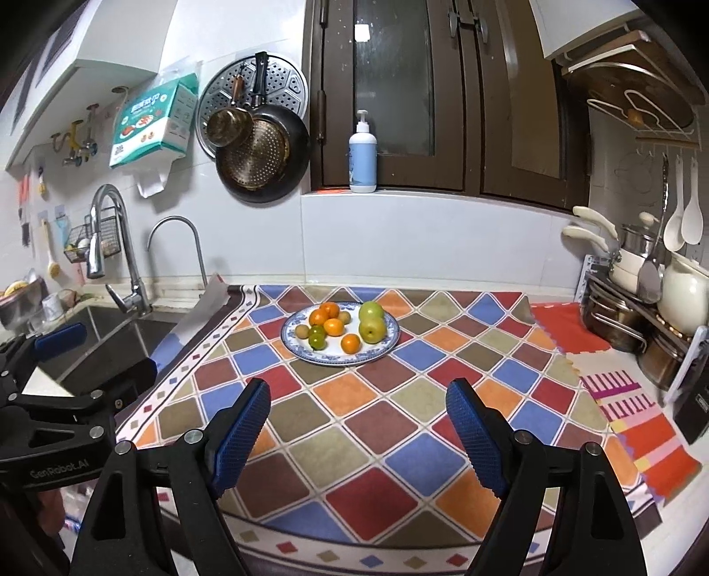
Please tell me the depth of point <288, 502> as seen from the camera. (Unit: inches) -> 8.4in.
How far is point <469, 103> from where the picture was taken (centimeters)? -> 47.6cm.
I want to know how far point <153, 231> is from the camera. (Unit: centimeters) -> 42.9cm, roughly.
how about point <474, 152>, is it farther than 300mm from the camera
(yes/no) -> yes
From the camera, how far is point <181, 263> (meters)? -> 0.644m.
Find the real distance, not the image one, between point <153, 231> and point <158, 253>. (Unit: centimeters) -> Roughly 26.7cm in a straight line.
